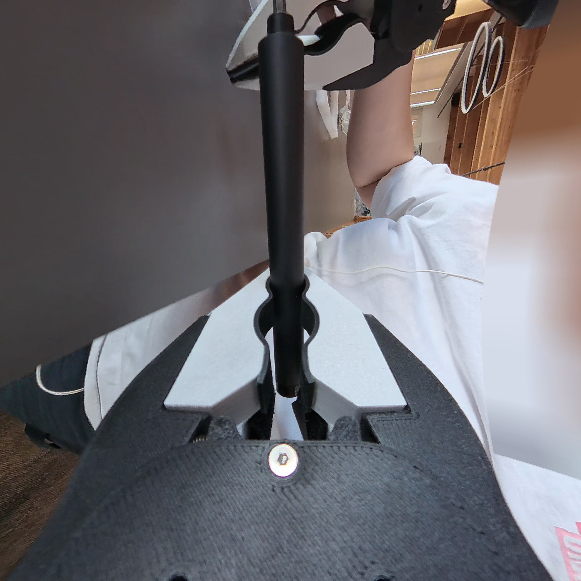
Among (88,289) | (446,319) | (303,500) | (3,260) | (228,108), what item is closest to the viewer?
(303,500)

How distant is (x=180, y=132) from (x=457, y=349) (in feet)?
0.785

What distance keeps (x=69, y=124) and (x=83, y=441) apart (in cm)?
39.7

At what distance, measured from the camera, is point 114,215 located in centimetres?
10.8

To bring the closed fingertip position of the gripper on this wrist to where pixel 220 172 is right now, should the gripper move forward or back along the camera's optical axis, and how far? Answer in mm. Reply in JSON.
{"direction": "forward", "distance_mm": 22}

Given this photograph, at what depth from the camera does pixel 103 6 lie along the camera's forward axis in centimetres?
9.8

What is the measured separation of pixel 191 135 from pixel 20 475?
132.3 centimetres

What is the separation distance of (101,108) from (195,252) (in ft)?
0.254

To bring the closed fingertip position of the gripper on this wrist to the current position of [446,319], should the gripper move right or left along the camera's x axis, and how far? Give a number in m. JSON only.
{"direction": "right", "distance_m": 0.129}

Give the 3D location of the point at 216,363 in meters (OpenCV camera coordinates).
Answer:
(-0.023, 0.023, 0.076)

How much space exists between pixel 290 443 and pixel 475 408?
186 millimetres

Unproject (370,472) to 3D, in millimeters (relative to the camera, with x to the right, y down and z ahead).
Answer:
(16, 36, 48)

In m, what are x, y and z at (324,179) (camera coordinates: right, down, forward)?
(0.066, -0.213, 0.469)

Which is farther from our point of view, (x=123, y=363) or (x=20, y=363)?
(x=123, y=363)

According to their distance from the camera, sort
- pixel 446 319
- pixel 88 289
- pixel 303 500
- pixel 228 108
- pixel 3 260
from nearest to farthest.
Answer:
pixel 303 500 → pixel 3 260 → pixel 88 289 → pixel 228 108 → pixel 446 319

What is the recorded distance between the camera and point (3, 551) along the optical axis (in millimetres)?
801

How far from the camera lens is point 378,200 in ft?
1.223

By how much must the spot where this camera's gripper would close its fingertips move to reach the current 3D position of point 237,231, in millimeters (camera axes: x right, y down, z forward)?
(-43, -34, 48)

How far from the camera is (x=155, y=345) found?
0.612ft

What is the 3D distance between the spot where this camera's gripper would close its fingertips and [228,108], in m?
0.130

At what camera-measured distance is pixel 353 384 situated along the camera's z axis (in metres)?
0.069

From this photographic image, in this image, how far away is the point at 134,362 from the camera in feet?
0.641

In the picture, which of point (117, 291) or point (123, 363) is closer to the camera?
point (117, 291)

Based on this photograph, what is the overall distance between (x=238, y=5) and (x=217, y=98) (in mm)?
84

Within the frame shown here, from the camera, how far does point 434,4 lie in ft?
0.529

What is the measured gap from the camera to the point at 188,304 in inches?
8.82

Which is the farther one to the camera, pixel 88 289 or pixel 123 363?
pixel 123 363
